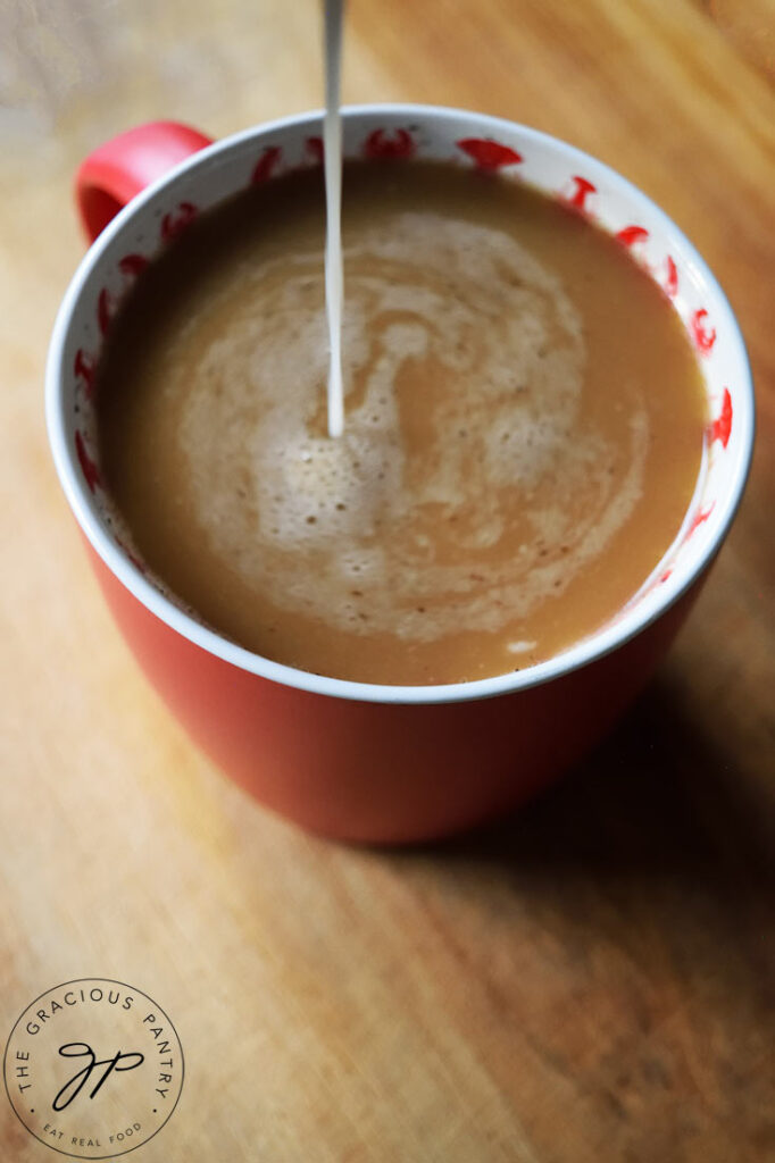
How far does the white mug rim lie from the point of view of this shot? 232 mm
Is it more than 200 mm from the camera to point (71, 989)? yes
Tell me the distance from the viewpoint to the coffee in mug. 273 mm
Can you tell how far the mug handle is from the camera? 277 mm
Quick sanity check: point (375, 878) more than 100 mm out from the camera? yes
